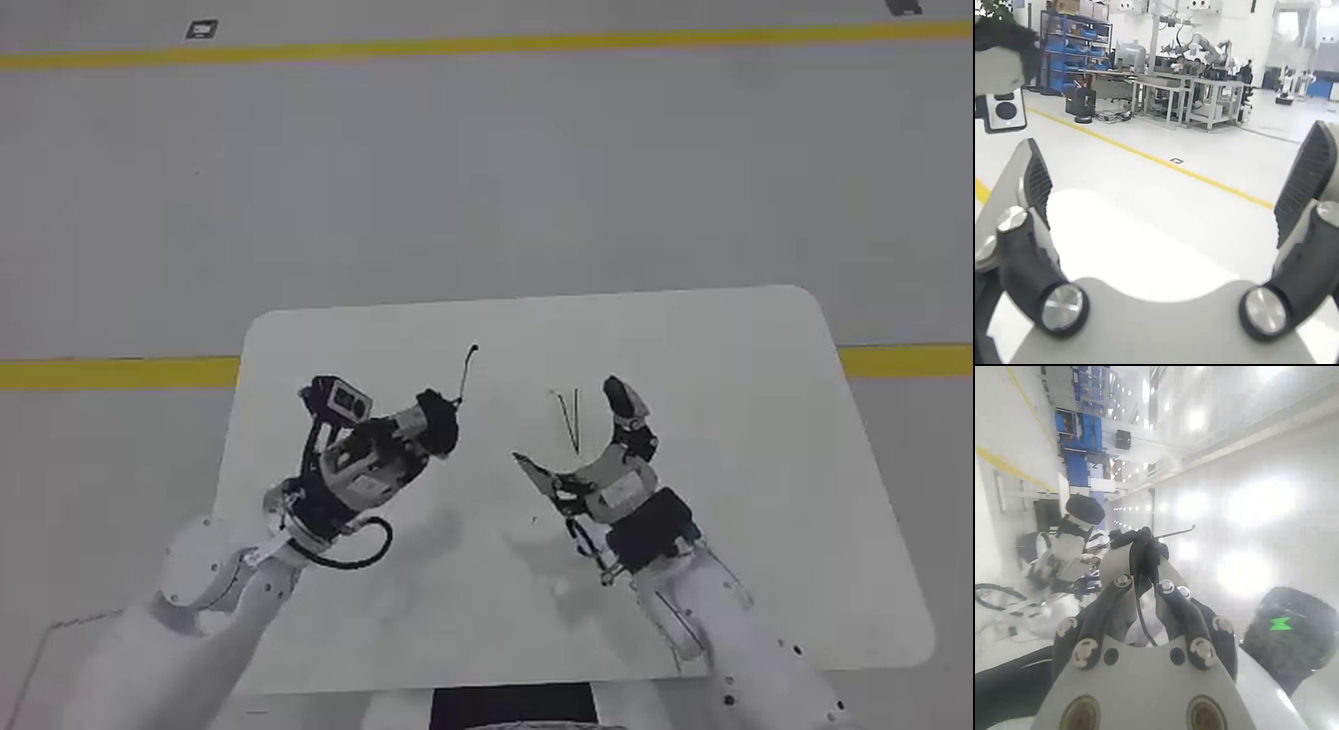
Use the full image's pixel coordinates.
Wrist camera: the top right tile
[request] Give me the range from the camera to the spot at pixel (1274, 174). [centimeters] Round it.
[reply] 286
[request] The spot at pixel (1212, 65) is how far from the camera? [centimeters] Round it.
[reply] 386
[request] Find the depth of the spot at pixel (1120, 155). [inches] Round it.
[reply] 111
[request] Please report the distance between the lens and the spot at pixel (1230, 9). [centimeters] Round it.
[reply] 556
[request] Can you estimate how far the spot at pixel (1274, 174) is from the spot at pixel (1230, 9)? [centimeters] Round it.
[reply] 490
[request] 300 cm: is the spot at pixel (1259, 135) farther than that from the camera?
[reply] Yes
